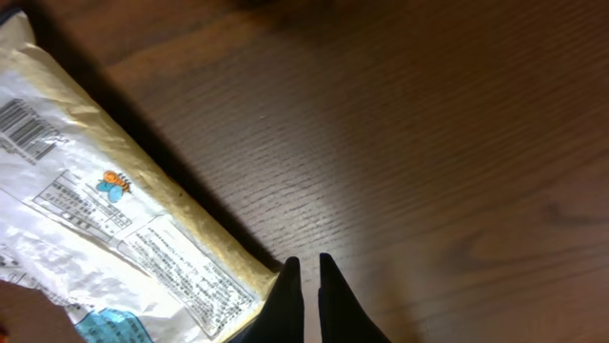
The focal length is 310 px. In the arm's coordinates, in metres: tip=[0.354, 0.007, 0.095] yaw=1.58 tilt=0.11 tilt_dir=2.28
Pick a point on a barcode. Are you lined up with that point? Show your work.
Barcode: pixel (32, 136)
Spot straight below the gripper: (288, 165)
Offset right in the image ≈ -0.117 m
Offset up in the image ≈ 0.031 m
Image right, in the arm's axes = (cos(yaw), sin(yaw)) = (cos(1.58), sin(1.58)) = (-0.009, 1.000)
Image up, in the arm's axes = (-sin(yaw), cos(yaw)) = (-1.000, -0.009)
Move = offset right × image right + offset up × image up = -0.117 × (-0.009, 1.000) + 0.031 × (-1.000, -0.009) = (-0.030, -0.117) m
Target = tip + move = (0.354, 0.007) + (-0.030, -0.117) = (0.324, -0.110) m
Length of the move = √((-0.030)² + (-0.117)²) = 0.121 m
Lined up (within 0.02 m)? 0.121 ≥ 0.02, so no
